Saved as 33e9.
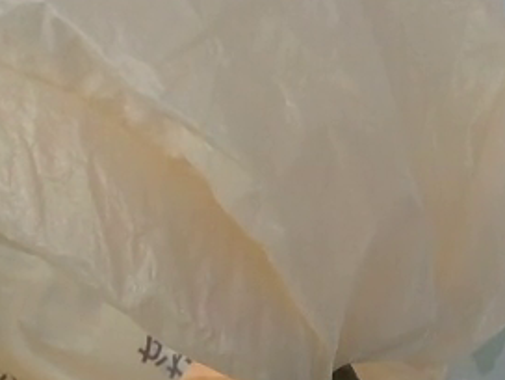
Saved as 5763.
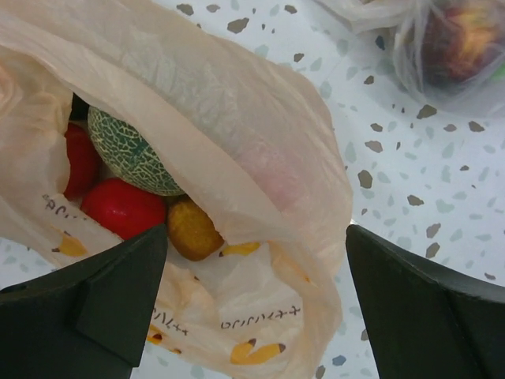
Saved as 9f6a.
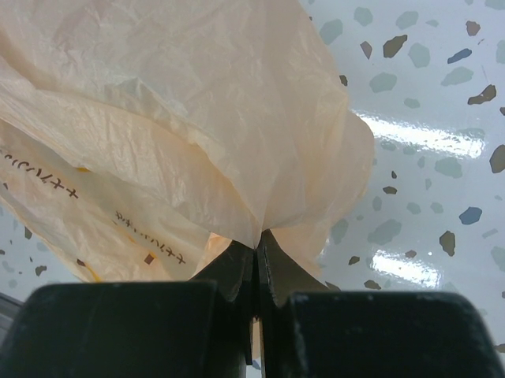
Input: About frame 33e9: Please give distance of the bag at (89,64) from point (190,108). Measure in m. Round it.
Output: About 0.02 meters
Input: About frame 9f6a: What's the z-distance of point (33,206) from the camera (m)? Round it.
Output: About 0.22 meters
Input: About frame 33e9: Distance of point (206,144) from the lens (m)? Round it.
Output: About 0.11 meters
